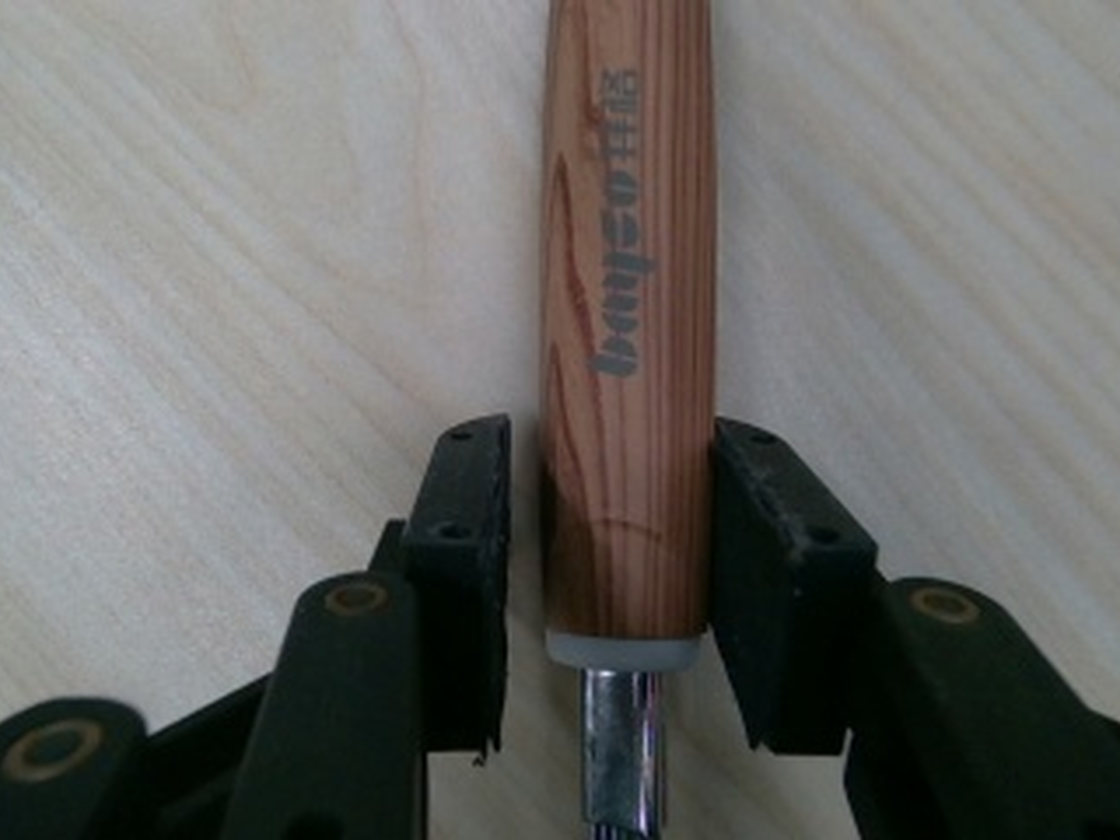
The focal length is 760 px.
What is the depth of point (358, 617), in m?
0.065
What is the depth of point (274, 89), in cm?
11.3
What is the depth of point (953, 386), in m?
0.119
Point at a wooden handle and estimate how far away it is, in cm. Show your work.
Position in the image: (628, 106)
Edges: (544, 320), (712, 320)
Size in the image = 712 - 544 = 168 px
True size ~ 1.9 cm
Distance from the camera = focal length * true size / size in the image = 760 * 1.9 / 168 = 8.6 cm
